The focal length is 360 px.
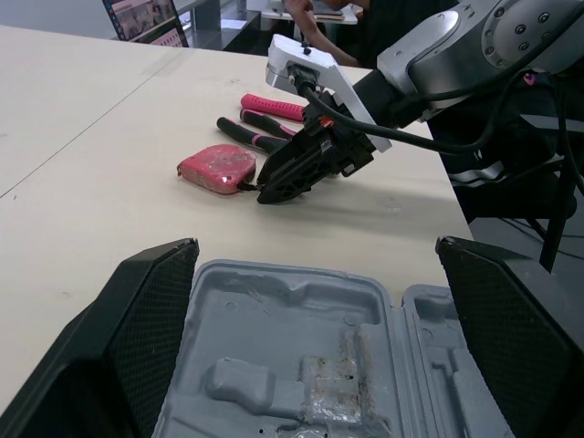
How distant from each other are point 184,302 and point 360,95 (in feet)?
0.723

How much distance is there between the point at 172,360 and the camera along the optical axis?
8.5cm

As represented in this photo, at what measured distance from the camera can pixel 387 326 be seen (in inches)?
8.08

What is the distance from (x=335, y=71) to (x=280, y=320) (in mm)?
166

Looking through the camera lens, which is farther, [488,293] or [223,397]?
[223,397]

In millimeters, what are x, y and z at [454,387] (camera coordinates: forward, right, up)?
(181, 85, -86)

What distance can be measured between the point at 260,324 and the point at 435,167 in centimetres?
27.2

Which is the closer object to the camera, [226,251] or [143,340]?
[143,340]

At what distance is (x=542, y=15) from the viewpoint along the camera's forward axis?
199 mm

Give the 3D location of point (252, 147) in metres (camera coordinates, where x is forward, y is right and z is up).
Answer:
(0.386, -0.040, 0.079)

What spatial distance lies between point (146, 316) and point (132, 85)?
20.44 inches

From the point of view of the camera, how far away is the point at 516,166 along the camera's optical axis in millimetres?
782

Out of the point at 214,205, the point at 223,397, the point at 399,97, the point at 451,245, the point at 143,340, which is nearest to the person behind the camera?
the point at 143,340

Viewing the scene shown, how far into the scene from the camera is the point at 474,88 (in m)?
0.233

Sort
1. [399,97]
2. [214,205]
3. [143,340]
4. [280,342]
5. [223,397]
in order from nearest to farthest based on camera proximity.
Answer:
[143,340], [223,397], [280,342], [399,97], [214,205]

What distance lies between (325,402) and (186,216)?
18.2 centimetres

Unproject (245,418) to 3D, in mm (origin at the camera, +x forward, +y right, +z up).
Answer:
(168, -20, -94)

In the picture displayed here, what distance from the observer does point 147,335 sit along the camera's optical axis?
0.068 meters

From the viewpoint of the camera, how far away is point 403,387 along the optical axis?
0.591 ft

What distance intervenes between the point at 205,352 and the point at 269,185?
0.487ft

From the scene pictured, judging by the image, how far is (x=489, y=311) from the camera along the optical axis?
0.252 ft

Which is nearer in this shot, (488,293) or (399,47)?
(488,293)

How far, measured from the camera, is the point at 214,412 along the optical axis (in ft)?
0.554
